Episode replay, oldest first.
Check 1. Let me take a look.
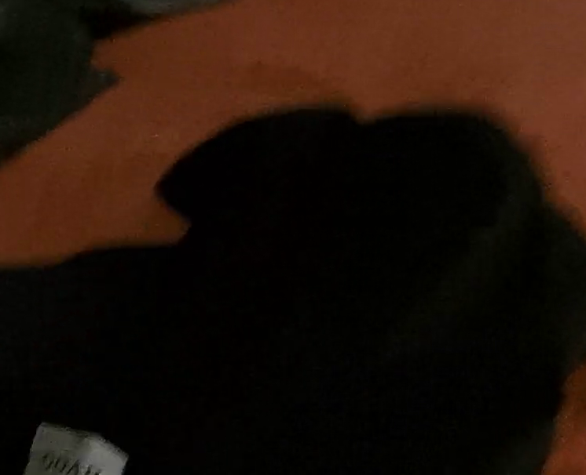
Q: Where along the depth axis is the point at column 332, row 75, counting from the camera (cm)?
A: 46.4 cm
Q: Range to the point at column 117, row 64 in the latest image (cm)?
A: 54.4 cm
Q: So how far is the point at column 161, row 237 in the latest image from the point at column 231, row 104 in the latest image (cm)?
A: 17.0 cm
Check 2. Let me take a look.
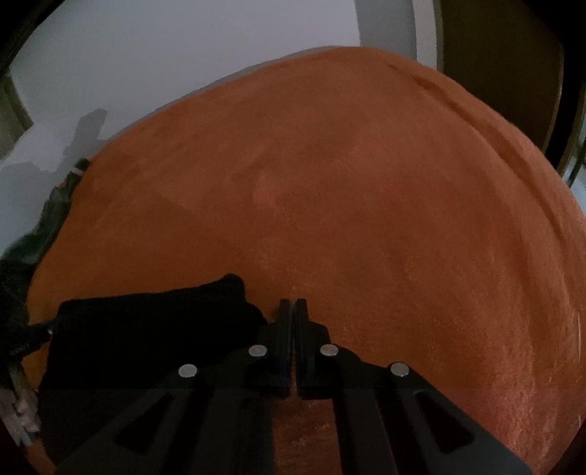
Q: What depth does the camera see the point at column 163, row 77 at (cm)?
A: 53.6 cm
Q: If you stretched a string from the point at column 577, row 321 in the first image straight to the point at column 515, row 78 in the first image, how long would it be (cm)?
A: 29.4 cm
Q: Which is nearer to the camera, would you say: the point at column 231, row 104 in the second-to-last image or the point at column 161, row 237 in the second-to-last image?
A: the point at column 161, row 237 in the second-to-last image
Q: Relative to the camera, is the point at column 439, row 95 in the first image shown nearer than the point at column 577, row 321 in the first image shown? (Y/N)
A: N
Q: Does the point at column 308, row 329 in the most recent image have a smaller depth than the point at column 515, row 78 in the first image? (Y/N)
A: Y
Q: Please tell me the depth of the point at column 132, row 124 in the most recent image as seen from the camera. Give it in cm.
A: 63.5 cm
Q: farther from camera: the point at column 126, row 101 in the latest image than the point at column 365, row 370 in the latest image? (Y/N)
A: Y
